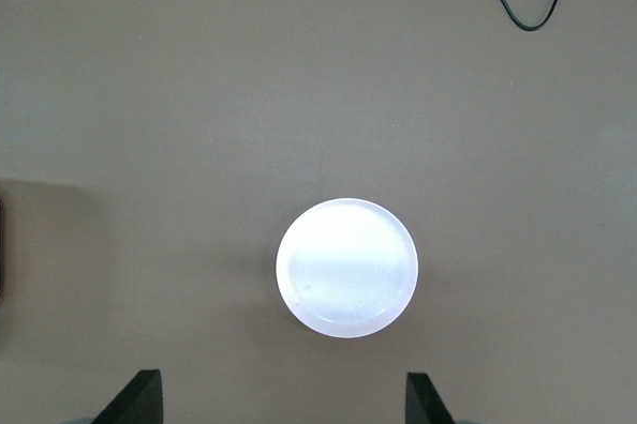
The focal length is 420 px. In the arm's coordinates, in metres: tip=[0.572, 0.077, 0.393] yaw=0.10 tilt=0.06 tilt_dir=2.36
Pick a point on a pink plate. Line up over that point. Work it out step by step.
Pink plate: at (346, 268)
Where the gripper would land: (317, 257)
Error right in the picture ≈ 0.040 m
Error up in the picture ≈ -0.016 m
Picture right, in the arm's axes = (cos(yaw), sin(yaw)) = (cos(0.10), sin(0.10)) = (0.995, 0.100)
Picture up, in the arm's axes = (-sin(yaw), cos(yaw)) = (-0.100, 0.995)
Move = error right × picture right + error up × picture up = 0.040 × (0.995, 0.100) + (-0.016) × (-0.100, 0.995) = (0.041, -0.012) m
Goal = tip + move = (0.572, 0.077) + (0.041, -0.012) = (0.613, 0.065) m
Distance to move = √(0.041² + (-0.012)²) = 0.043 m
Lined up to begin with (within 0.02 m)? 0.043 ≥ 0.02, so no
